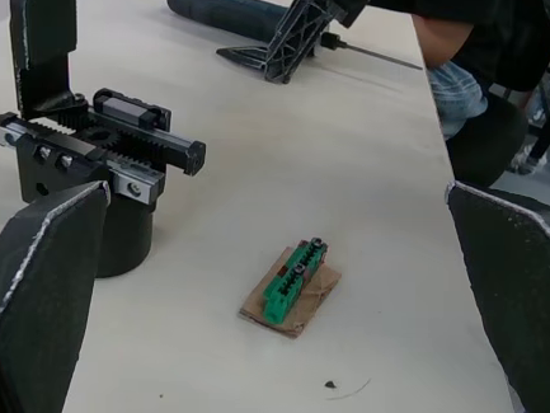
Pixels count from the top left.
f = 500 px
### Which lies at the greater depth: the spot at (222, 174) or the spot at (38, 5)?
spot at (222, 174)

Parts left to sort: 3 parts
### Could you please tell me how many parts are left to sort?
There are 3 parts left to sort.

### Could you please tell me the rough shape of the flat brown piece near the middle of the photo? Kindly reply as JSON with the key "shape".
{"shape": "rectangular"}

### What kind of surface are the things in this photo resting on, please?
They are resting on a smooth, pale tabletop.

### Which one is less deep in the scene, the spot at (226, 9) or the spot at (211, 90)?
spot at (211, 90)

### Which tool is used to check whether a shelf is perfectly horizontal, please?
A spirit level

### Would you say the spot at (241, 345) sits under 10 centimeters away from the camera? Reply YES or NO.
NO

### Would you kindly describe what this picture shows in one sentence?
A small green object with dark parts lies on a flat brown piece on a table, with black mechanical equipment around it and part of a person at the upper right.

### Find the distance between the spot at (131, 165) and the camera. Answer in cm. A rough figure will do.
19

